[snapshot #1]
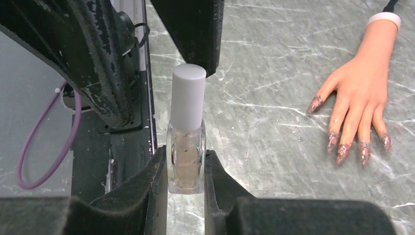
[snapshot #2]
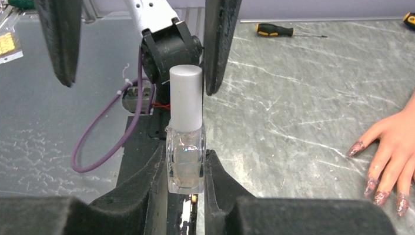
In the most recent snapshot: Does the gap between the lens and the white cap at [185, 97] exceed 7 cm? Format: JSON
{"value": true}
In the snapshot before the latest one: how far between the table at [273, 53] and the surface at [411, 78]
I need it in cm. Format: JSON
{"value_cm": 21.9}
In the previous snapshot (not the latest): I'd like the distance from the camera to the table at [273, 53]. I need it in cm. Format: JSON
{"value_cm": 45.8}
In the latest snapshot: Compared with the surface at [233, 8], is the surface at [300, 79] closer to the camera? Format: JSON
{"value": false}
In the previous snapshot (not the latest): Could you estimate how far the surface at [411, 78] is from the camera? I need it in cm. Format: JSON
{"value_cm": 41.7}
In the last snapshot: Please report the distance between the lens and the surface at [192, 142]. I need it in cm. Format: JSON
{"value_cm": 12.2}
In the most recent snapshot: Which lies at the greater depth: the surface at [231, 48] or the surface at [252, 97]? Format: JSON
{"value": "surface at [231, 48]"}
